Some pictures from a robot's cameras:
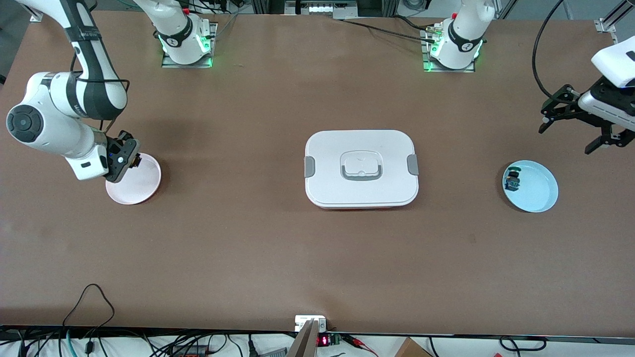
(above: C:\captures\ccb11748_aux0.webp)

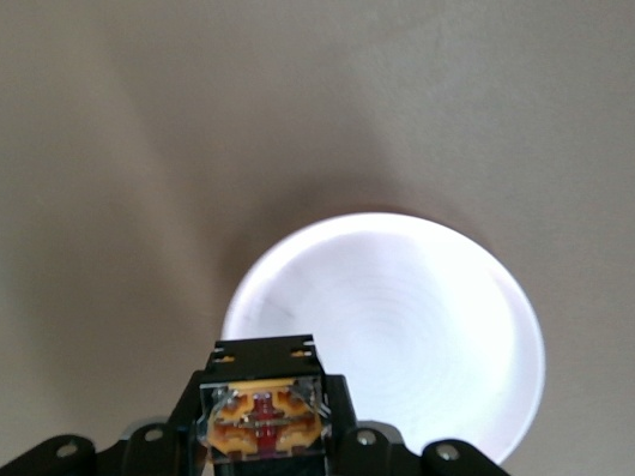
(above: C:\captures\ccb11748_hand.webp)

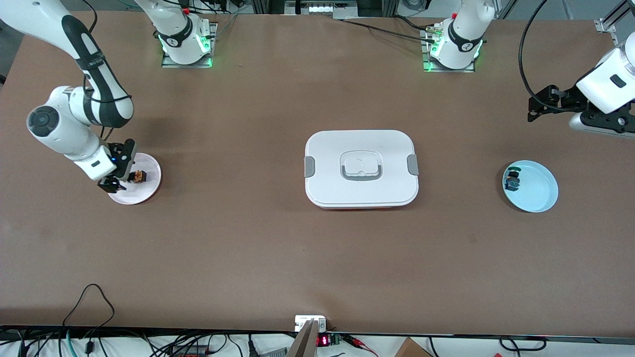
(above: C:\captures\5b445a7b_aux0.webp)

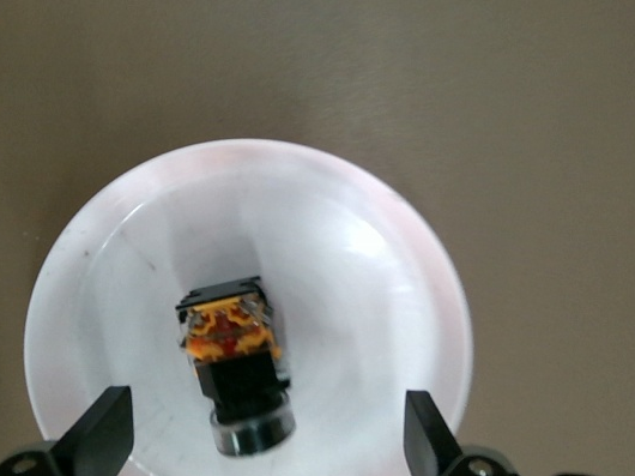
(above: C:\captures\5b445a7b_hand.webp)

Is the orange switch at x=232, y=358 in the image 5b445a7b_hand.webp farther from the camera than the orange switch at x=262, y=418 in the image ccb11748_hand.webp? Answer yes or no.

Yes.

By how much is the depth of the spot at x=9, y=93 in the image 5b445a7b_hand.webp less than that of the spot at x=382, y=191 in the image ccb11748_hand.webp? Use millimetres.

83

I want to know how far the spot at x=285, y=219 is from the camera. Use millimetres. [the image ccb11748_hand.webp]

279

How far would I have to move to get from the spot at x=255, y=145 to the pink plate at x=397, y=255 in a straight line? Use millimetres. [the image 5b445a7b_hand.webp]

75

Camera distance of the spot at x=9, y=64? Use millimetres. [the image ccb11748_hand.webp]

277

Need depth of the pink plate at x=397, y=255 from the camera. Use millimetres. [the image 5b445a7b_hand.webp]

201

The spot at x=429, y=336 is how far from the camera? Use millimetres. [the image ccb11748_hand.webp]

281

